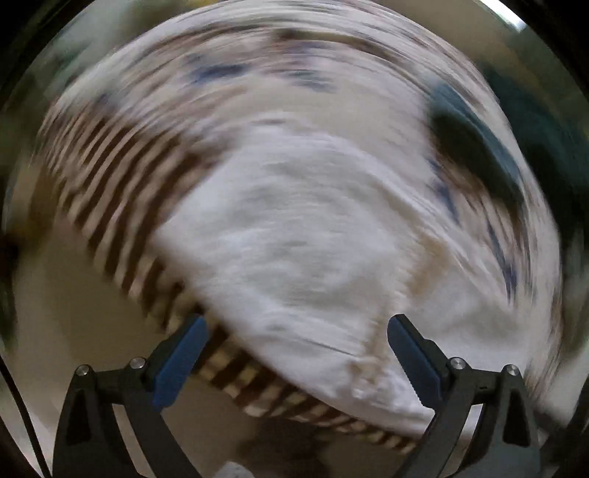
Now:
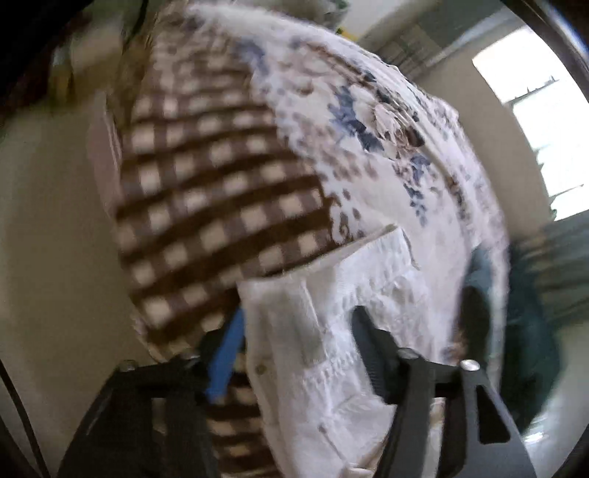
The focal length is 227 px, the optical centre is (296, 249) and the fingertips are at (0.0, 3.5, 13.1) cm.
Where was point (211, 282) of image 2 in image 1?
[146, 246]
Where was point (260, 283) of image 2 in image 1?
[163, 226]
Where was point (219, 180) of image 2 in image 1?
[123, 189]
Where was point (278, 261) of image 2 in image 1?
[171, 206]
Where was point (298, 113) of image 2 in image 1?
[150, 109]
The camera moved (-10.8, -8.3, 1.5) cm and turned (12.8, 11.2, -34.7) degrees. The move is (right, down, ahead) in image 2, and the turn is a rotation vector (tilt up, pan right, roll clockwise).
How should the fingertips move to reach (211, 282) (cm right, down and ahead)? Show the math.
In image 1: (146, 246)
Lens distortion: too large to triangulate
Depth ~ 14.6 cm
Right of the camera ~ -5.8 cm
Down from the camera ~ 2.2 cm
Offset = (right, down, depth) - fingertips = (-5.8, 2.2, 14.6) - (0.0, 3.5, 13.1) = (-5.8, -1.3, 1.5) cm
Between the fingers? no
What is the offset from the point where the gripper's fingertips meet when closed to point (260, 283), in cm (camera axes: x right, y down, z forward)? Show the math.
In image 1: (163, 226)
Lens distortion: too large to triangulate
Depth ~ 15.2 cm
Right of the camera = (x - centre x) * depth / focal length = (260 - 296) * 15.2 / 227 = -2.4 cm
Down from the camera = (y - centre y) * depth / focal length = (283 - 249) * 15.2 / 227 = 2.3 cm
Offset = (right, down, depth) - fingertips = (-2.4, 2.3, 15.2) - (0.0, 3.5, 13.1) = (-2.4, -1.2, 2.1) cm
Between the fingers? no
